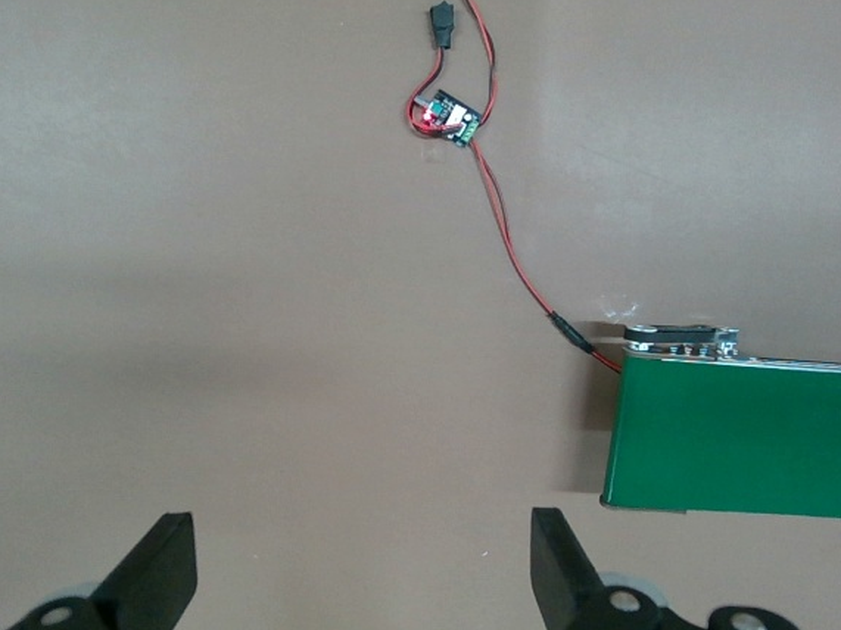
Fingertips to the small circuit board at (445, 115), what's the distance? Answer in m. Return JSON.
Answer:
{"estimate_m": 0.449}
